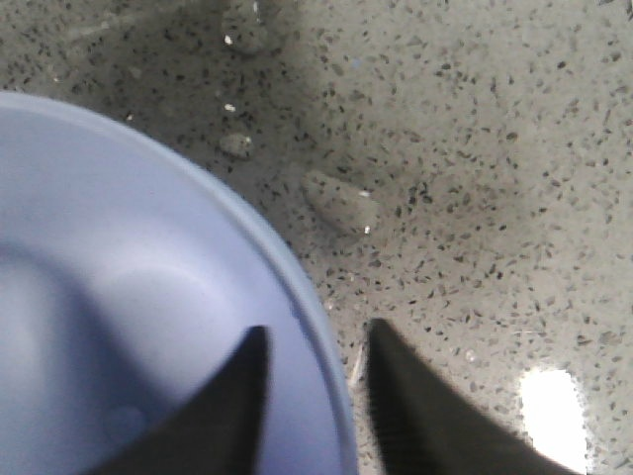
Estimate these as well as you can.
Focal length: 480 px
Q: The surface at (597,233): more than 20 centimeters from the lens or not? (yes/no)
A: No.
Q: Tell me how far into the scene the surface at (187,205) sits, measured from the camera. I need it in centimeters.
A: 12.2 centimeters.
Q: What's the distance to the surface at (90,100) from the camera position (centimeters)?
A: 16.6 centimeters.
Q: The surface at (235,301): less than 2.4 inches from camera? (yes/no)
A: No.
